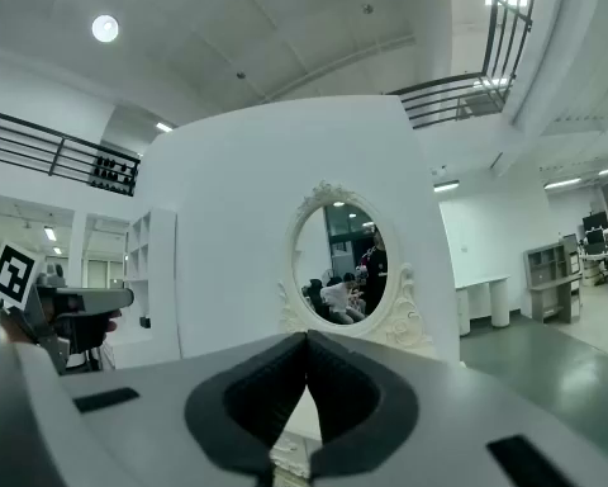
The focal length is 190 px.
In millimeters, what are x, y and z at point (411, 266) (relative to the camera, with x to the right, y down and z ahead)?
(409, 91, 673)

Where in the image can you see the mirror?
(348, 263)

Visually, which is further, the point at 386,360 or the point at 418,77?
the point at 418,77

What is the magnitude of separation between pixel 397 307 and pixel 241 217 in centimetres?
99.2

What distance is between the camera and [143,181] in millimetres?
2409

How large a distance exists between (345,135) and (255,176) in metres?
0.596

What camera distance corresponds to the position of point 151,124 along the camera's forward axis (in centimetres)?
375.8

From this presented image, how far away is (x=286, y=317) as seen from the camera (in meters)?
0.911

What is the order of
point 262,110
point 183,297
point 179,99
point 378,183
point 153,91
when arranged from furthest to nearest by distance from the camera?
point 179,99 → point 153,91 → point 183,297 → point 262,110 → point 378,183

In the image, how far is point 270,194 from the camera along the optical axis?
1.068 m

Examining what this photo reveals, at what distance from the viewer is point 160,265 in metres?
1.459

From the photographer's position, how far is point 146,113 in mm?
3147

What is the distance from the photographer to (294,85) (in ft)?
13.363

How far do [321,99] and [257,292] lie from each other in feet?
3.971

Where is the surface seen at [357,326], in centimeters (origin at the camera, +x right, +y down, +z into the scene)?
(22.3, 34.6, 74.4)

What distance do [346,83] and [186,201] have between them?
15.330 ft

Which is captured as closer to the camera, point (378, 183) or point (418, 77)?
point (378, 183)

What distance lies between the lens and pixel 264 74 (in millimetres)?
3719
